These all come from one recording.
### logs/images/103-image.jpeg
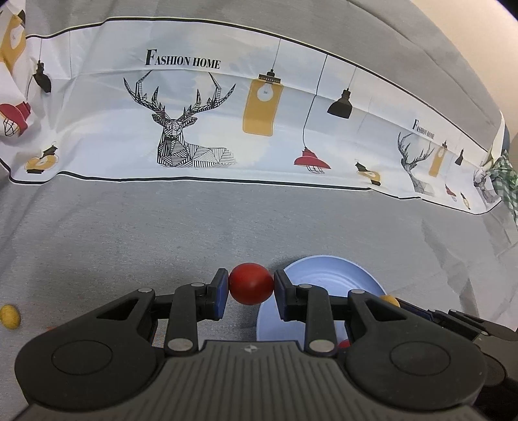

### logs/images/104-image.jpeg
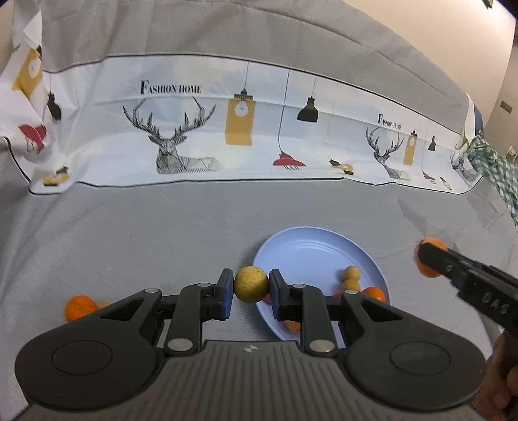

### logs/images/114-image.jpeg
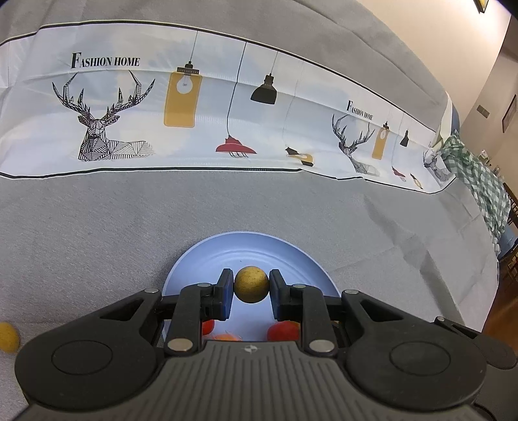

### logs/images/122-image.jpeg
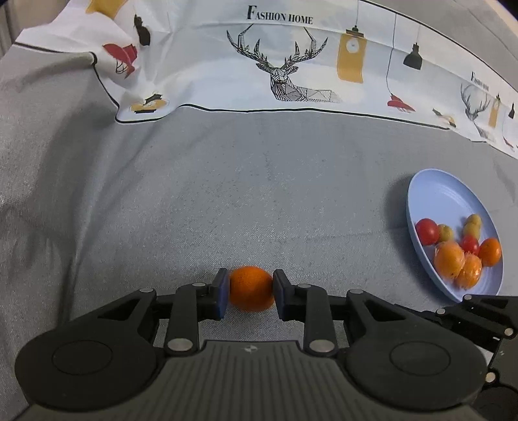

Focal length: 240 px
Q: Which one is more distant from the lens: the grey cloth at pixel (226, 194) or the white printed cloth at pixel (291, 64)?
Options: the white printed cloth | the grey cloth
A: the white printed cloth
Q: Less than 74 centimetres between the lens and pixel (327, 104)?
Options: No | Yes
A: Yes
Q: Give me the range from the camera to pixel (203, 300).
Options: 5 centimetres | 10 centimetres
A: 10 centimetres
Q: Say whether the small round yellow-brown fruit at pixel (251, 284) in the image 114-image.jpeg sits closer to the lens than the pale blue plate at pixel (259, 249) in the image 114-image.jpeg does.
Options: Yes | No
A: Yes
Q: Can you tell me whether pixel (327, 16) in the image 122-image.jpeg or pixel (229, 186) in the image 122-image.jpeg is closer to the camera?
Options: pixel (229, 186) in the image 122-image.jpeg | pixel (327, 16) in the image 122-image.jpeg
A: pixel (229, 186) in the image 122-image.jpeg
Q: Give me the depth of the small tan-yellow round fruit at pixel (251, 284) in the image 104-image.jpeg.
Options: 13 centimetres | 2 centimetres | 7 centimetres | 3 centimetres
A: 13 centimetres
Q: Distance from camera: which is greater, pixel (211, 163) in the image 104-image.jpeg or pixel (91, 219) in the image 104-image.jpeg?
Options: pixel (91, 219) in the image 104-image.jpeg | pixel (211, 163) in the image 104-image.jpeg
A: pixel (211, 163) in the image 104-image.jpeg
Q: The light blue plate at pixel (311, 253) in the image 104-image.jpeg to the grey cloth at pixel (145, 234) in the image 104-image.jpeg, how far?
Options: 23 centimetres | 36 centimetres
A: 23 centimetres
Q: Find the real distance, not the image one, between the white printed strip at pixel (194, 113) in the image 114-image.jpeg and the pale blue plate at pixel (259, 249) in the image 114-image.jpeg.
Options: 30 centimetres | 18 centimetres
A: 30 centimetres
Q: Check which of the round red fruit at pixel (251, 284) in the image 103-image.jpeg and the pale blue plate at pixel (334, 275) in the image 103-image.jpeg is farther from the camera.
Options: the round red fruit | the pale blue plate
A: the pale blue plate
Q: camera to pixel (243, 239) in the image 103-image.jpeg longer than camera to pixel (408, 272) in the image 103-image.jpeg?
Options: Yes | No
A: No
